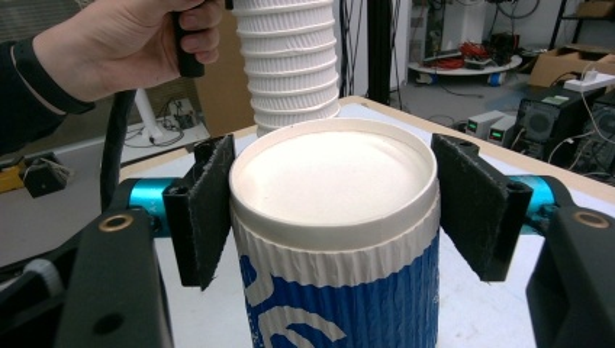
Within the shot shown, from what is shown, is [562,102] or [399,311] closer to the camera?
[399,311]

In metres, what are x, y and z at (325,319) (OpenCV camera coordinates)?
(0.005, 0.037, 0.080)

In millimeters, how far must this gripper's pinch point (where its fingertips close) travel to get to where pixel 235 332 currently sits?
227

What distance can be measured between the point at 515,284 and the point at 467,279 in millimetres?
41

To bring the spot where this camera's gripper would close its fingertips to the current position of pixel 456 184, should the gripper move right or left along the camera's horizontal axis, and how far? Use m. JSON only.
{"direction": "right", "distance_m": 0.035}

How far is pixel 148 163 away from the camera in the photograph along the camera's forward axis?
0.590 metres

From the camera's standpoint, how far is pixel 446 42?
9.527 ft

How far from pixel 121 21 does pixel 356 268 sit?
25.6 cm

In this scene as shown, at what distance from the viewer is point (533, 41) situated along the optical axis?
292.2cm

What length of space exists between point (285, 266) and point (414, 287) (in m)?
0.035

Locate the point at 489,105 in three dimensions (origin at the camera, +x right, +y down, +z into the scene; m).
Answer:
(1.344, -0.504, 2.316)

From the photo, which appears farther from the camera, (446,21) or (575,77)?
(446,21)

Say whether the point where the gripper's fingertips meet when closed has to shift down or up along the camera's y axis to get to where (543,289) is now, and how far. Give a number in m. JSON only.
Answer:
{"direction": "down", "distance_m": 0.019}

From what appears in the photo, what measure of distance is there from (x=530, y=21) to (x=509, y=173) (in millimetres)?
3342

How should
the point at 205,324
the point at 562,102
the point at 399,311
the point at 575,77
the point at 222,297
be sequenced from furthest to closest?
the point at 575,77 → the point at 562,102 → the point at 222,297 → the point at 205,324 → the point at 399,311

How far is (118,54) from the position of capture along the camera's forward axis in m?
0.252

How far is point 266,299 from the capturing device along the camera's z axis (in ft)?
0.281

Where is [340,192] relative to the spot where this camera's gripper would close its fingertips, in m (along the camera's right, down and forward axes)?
(0.000, -0.001, -0.025)

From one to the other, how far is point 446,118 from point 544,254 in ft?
7.701

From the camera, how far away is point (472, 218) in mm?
84

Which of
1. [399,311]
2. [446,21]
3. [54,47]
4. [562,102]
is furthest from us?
[446,21]

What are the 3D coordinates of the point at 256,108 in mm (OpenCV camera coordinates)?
(-43, -55, 264)

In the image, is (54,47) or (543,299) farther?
(54,47)

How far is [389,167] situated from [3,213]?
2.308m

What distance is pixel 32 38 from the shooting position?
9.74 inches

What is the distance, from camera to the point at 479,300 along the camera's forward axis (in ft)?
0.925

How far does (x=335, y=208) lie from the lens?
8.1cm
